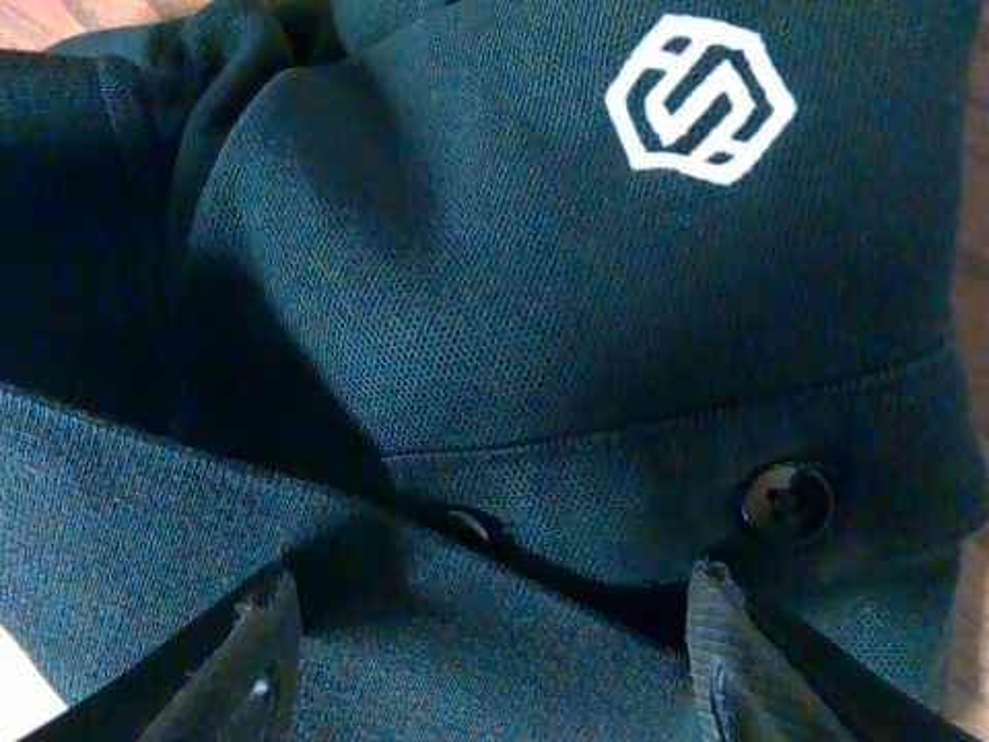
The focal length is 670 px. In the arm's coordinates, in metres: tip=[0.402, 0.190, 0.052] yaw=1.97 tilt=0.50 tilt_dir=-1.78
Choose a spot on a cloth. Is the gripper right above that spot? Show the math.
Cloth: pixel (291, 291)
Where the gripper would land: (486, 613)
Error right in the image ≈ -0.031 m
Error up in the image ≈ 0.046 m
Image right, in the arm's axes = (cos(yaw), sin(yaw)) = (cos(1.97), sin(1.97)) = (-0.389, 0.921)
Image up, in the arm's axes = (-sin(yaw), cos(yaw)) = (-0.921, -0.389)
Move = error right × image right + error up × image up = -0.031 × (-0.389, 0.921) + 0.046 × (-0.921, -0.389) = (-0.030, -0.046) m
Target = tip + move = (0.402, 0.190) + (-0.030, -0.046) = (0.372, 0.144) m
Length of the move = √((-0.030)² + (-0.046)²) = 0.055 m
Lined up (within 0.02 m)? 0.055 ≥ 0.02, so no
